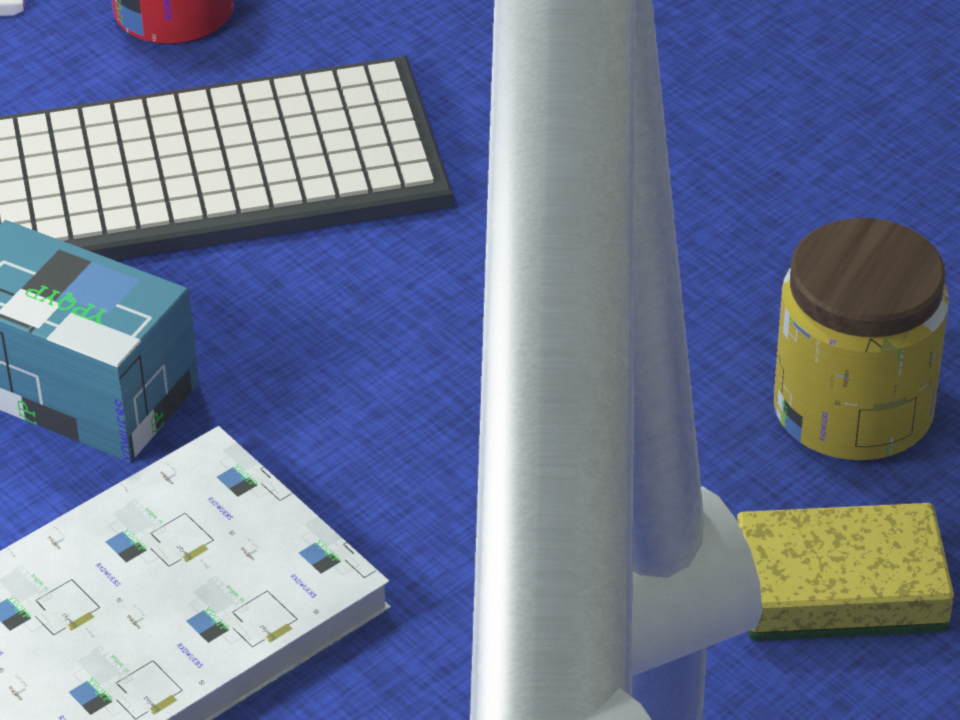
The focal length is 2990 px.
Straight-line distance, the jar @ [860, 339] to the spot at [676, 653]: 1.0ft.
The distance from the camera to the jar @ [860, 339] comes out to 4.9ft.
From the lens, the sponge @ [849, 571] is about 4.8ft away.
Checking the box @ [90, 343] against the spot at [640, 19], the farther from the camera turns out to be the box @ [90, 343].
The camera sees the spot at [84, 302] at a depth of 5.1ft.
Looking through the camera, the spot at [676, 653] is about 4.1ft away.
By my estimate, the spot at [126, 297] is 5.1ft from the camera.
